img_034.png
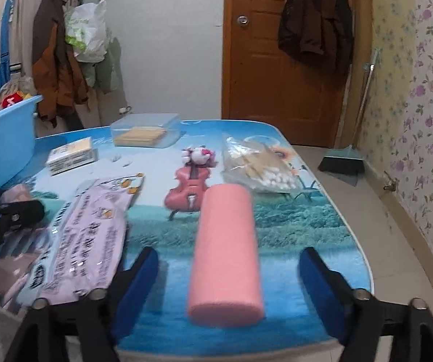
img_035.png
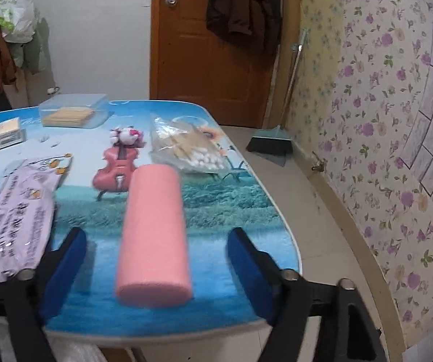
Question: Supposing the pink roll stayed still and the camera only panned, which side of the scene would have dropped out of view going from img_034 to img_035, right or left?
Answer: left

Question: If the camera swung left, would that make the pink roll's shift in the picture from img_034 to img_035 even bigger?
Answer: no

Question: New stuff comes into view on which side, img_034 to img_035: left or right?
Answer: right

